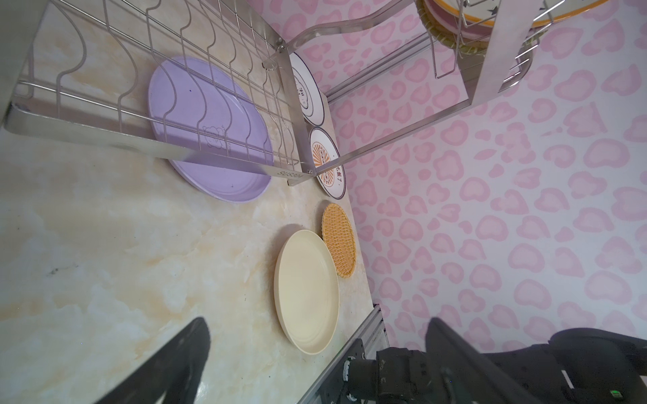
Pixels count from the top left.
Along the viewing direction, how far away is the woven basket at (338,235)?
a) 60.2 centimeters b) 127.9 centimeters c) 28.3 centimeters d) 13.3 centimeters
a) 60.2 centimeters
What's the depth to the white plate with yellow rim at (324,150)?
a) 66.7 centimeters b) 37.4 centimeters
a) 66.7 centimeters
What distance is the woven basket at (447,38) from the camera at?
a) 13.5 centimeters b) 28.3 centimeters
b) 28.3 centimeters
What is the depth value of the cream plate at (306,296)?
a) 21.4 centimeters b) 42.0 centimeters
b) 42.0 centimeters
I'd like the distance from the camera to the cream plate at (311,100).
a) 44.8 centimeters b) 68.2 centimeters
b) 68.2 centimeters
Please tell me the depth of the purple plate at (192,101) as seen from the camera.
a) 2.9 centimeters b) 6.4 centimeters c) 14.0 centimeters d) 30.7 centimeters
d) 30.7 centimeters
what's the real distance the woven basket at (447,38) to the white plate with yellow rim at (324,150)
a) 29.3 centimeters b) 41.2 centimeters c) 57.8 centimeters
b) 41.2 centimeters
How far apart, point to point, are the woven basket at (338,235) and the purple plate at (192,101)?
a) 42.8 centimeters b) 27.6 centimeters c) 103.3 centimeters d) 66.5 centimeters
a) 42.8 centimeters
